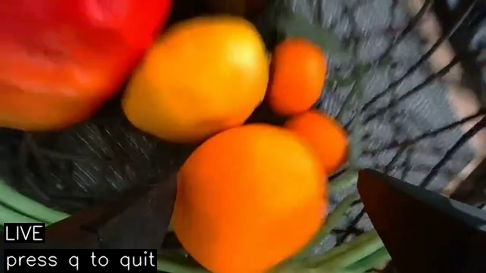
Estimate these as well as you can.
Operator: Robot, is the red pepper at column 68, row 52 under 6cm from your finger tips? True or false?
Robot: false
